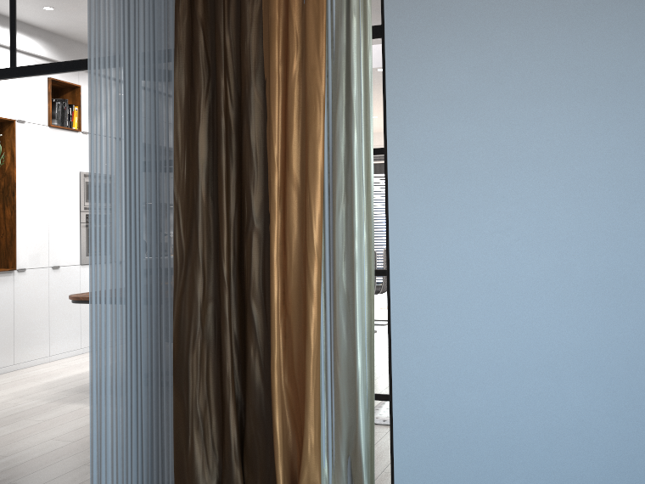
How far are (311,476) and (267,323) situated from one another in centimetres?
60

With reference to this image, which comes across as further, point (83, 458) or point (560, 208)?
point (83, 458)

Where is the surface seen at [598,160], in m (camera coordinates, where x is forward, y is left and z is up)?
(2.67, -0.99, 0.29)

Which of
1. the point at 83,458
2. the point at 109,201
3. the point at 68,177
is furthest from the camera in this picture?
the point at 68,177

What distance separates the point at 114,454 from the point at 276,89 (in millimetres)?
1739

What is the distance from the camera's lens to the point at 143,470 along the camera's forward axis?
331cm

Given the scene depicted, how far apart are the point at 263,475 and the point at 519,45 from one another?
192 centimetres

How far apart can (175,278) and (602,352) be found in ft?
5.39

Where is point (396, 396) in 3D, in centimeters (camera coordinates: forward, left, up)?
(295, -29, -60)

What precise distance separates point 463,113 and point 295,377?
121cm

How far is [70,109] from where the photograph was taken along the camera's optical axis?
26.2 ft

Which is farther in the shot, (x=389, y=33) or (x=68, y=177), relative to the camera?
(x=68, y=177)

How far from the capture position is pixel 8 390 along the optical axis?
6.33 meters

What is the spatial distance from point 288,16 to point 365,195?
79cm

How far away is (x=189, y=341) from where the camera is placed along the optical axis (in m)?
3.02

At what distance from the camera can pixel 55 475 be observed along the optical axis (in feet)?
13.4

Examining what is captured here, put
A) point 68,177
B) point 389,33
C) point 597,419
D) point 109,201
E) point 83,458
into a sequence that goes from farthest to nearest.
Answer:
point 68,177 > point 83,458 > point 109,201 > point 389,33 > point 597,419

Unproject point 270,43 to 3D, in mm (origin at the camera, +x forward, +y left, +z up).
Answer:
(2975, 209, 793)

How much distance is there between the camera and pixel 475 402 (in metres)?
2.85

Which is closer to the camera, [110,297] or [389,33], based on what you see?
[389,33]

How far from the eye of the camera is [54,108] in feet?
25.4

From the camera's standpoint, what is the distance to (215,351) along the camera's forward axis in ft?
10.1

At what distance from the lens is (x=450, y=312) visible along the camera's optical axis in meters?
2.87
